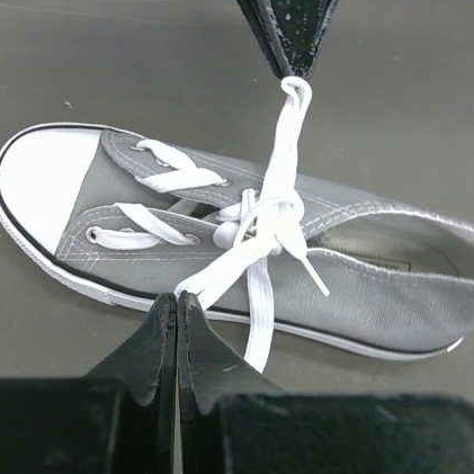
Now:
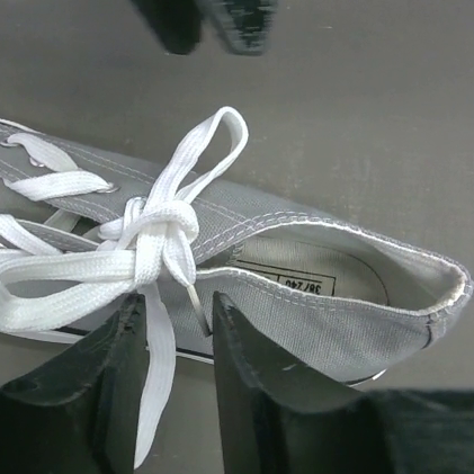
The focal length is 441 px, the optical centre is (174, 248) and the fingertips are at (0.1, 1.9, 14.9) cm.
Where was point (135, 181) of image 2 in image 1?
[244, 178]
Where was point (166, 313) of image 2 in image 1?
[270, 285]
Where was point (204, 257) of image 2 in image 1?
[308, 235]
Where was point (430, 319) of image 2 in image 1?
out of view
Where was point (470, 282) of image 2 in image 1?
out of view
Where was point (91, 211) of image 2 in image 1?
[213, 198]
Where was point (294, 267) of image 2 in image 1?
[373, 254]
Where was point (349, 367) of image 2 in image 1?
[428, 335]
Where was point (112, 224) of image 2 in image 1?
[230, 208]
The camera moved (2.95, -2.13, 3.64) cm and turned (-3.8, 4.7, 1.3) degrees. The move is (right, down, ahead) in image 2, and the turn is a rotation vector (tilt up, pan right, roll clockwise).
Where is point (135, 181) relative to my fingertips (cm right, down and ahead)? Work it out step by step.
Match in image 1: (244, 178)
Lens distortion: small
Without the rotation = (244, 178) rotated by (3.8, -4.7, -1.3) degrees = (206, 147)
Parallax in x = 206 − 135 = 71 px
Pixels from centre = 206 − 174 = 32 px
Depth = (focal length × move right − pixels from centre × move ahead) ÷ parallax = (441 × 2.95 − 32 × 3.64) ÷ 71 = (1300.95 − 116.48) ÷ 71 = 1184.47 ÷ 71 = 16.7 cm
Right of the camera = (x − centre x) × depth ÷ focal length = (135 − 174) × 16.7 ÷ 441 = -1.5 cm
Down from the camera = (y − centre y) × depth ÷ focal length = (181 − 248) × 16.7 ÷ 441 = -2.5 cm
From the fingertips = (right, down, depth) − fingertips = (-1.5, -2.5, 16.7) − (0.1, 1.9, 14.9) = (-1.6, -4.4, 1.8) cm
Would the fingertips close on that exact spot? no
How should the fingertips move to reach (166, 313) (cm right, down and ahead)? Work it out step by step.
Match in image 1: (270, 285)
Lens distortion: small
Without the rotation = (270, 285) rotated by (3.8, -4.7, -1.3) degrees = (233, 254)
Parallax in x = 233 − 166 = 67 px
Pixels from centre = 233 − 174 = 59 px
Depth = (focal length × move right − pixels from centre × move ahead) ÷ parallax = (441 × 2.95 − 59 × 3.64) ÷ 67 = (1300.95 − 214.76) ÷ 67 = 1086.19 ÷ 67 = 16.2 cm
Right of the camera = (x − centre x) × depth ÷ focal length = (166 − 174) × 16.2 ÷ 441 = -0.3 cm
Down from the camera = (y − centre y) × depth ÷ focal length = (313 − 248) × 16.2 ÷ 441 = 2.4 cm
From the fingertips = (right, down, depth) − fingertips = (-0.3, 2.4, 16.2) − (0.1, 1.9, 14.9) = (-0.4, 0.5, 1.3) cm
Would the fingertips close on that exact spot? maybe
